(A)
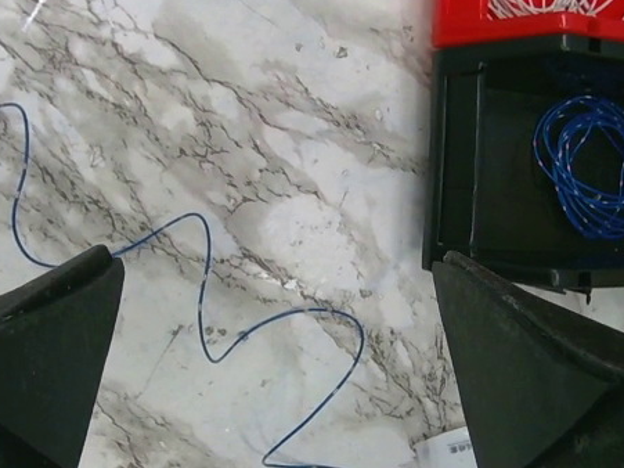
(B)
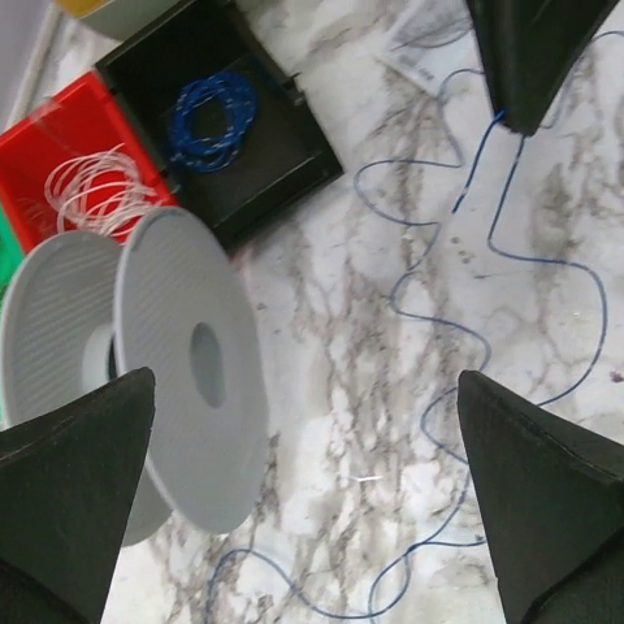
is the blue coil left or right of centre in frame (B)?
Left.
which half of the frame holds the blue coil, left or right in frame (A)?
Right.
